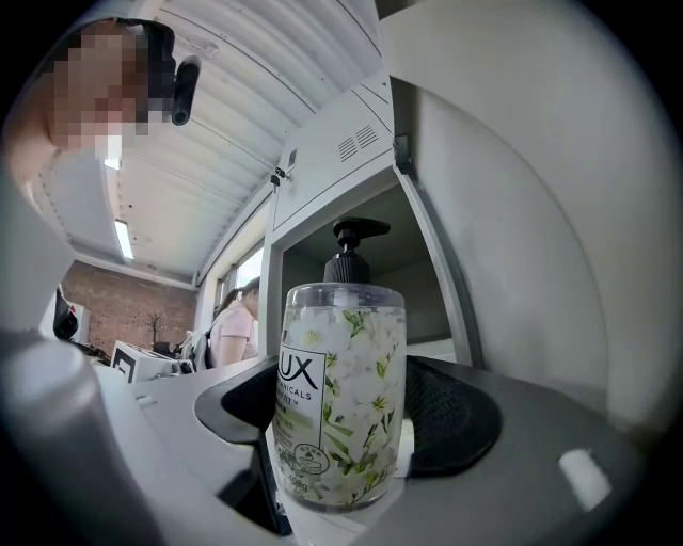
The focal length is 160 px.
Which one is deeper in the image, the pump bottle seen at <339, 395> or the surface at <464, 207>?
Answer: the surface at <464, 207>
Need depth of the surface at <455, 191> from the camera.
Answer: 85 millimetres
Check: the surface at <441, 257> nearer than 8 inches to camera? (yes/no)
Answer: yes
